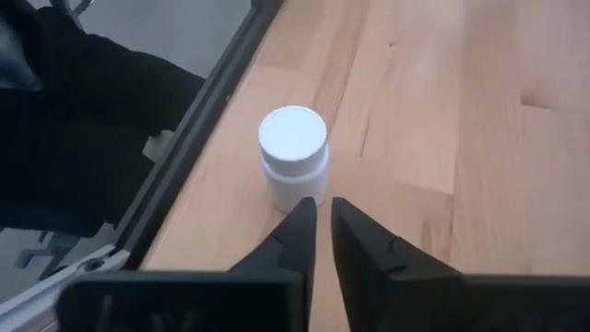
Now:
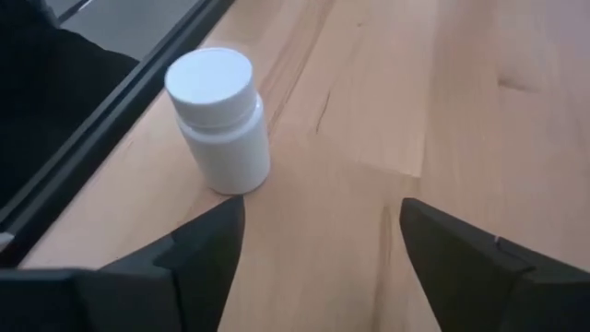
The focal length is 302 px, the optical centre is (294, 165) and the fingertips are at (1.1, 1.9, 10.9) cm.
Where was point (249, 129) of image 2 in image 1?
[319, 172]
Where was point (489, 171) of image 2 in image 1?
[513, 186]
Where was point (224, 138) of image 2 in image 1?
[299, 180]
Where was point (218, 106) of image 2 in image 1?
[300, 162]
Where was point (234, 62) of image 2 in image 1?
[309, 121]
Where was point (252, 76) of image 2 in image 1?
[325, 136]
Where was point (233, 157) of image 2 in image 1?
[304, 192]
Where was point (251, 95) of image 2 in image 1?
[323, 150]
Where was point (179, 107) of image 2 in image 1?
[267, 157]
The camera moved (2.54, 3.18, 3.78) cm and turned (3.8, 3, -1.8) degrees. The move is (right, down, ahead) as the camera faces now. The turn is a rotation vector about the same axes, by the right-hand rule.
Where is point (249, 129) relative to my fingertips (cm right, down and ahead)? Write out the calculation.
Same point in image 1: (319, 172)
Lens distortion: small
Without the rotation = (319, 172) rotated by (-3.8, -3, 1.8) degrees = (303, 193)
Parallax in y = 193 - 129 = 64 px
Pixels from centre = 193 - 165 = 28 px
Depth = (focal length * move down - pixels from centre * move ahead) / parallax = (302 * 3.18 - 28 * 3.78) / 64 = (960.36 - 105.84) / 64 = 854.52 / 64 = 13.4 cm
Right of the camera = (x - centre x) * depth / focal length = (249 - 294) * 13.4 / 302 = -2.0 cm
Down from the camera = (y - centre y) * depth / focal length = (129 - 165) * 13.4 / 302 = -1.6 cm
From the fingertips = (right, down, depth) - fingertips = (-2.0, -1.6, 13.4) - (1.1, 1.9, 10.9) = (-3.1, -3.5, 2.5) cm
Between the fingers? no
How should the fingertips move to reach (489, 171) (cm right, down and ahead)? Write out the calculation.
Same point in image 1: (513, 186)
Lens distortion: small
Without the rotation = (513, 186) rotated by (-3.8, -3, 1.8) degrees = (490, 212)
Parallax in y = 212 - 171 = 41 px
Pixels from centre = 212 - 165 = 47 px
Depth = (focal length * move down - pixels from centre * move ahead) / parallax = (302 * 3.18 - 47 * 3.78) / 41 = (960.36 - 177.66) / 41 = 782.7 / 41 = 19.1 cm
Right of the camera ≈ 12.5 cm
Down from the camera ≈ 0.4 cm
From the fingertips = (right, down, depth) - fingertips = (12.5, 0.4, 19.1) - (1.1, 1.9, 10.9) = (11.4, -1.5, 8.2) cm
Between the fingers? no
